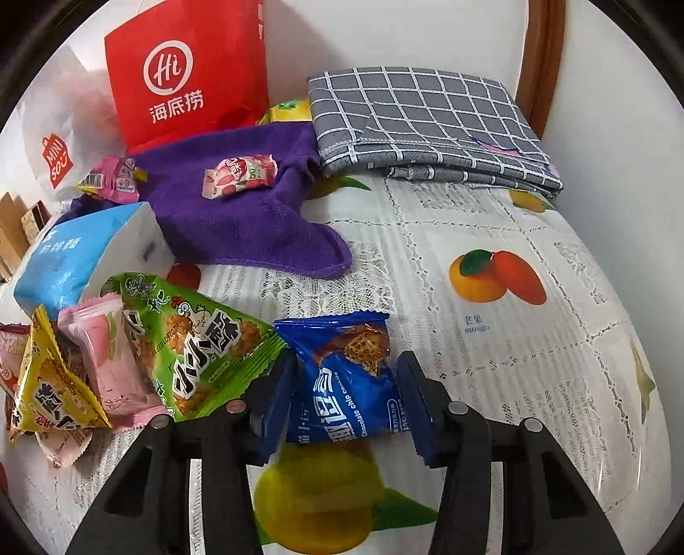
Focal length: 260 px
Is the blue cookie packet at pixel 342,384 or is the spot at pixel 410,244 the farther one from the camera? spot at pixel 410,244
Under 3 in from the camera, the spot at pixel 393,243? no
Depth to the spot at pixel 476,418, please. Report lengths in inches. A rough figure will do. 3
Measure the straight-line distance from the blue cookie packet at pixel 342,384 to the spot at pixel 446,230. Report lengths in inches. A rough figure will do. 6
